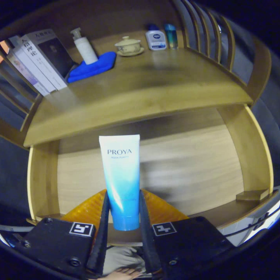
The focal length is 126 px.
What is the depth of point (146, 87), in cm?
20.9
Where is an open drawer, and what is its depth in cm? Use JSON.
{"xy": [177, 171], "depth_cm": 24.1}
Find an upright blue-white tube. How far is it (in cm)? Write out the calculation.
Position in the image: (120, 179)
Edge pixels: (105, 183), (140, 182)
Apparent size = √((140 − 105)² + (183 − 182)²) = 35 px
True size ≈ 3.4 cm
Distance from the camera = focal length × true size ÷ apparent size = 126 × 3.4 ÷ 35 = 12.2 cm
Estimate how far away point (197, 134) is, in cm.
26.2
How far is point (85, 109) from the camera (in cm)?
21.9
